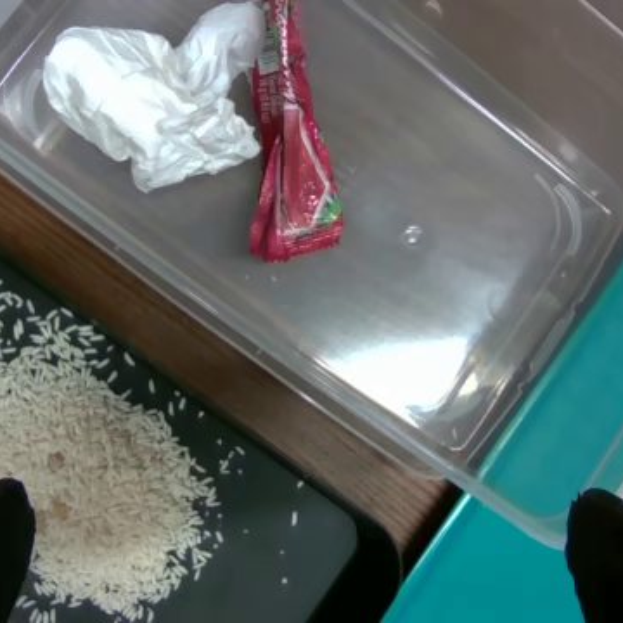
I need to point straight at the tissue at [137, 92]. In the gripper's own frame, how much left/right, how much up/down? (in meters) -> 0.065 m left, 0.053 m up
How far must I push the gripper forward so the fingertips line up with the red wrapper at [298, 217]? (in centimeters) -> approx. 17.9 cm
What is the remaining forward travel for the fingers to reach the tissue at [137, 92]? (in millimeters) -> approx. 165 mm
